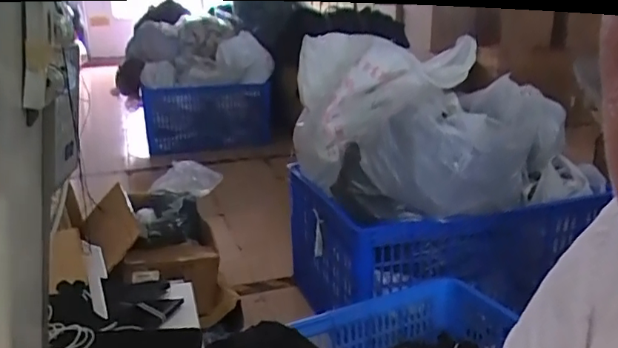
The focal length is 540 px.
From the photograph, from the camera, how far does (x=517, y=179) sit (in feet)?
5.262

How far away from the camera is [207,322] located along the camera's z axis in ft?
5.693

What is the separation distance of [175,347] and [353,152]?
124.7 cm

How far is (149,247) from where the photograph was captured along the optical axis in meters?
1.623

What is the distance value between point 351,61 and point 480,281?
83.4cm

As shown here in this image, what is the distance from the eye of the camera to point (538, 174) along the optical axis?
5.682ft

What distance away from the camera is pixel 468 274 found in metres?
1.733

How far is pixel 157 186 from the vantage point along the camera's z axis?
1.792 meters

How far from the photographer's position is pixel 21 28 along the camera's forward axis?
31.9 cm

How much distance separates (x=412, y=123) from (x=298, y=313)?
1173 mm

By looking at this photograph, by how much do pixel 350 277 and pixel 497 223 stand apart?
0.489 m

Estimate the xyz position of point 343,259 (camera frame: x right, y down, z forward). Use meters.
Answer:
(0.111, 0.277, 1.750)

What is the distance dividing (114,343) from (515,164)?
1273 millimetres

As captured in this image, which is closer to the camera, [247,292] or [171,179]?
[171,179]

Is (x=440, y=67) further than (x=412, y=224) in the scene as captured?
Yes

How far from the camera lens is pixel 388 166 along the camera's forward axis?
4.827 feet

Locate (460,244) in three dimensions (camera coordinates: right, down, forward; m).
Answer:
(0.465, 0.217, 1.658)

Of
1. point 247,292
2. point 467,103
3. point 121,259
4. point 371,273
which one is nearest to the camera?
point 121,259

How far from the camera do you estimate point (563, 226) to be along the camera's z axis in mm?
1830

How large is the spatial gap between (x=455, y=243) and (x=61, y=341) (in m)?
1.268

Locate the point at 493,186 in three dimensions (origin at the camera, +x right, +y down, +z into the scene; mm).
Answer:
(536, 36, 1574)

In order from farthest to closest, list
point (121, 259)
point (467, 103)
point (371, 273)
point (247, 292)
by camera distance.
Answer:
point (247, 292) → point (467, 103) → point (371, 273) → point (121, 259)

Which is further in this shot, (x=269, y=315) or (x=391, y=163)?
(x=269, y=315)
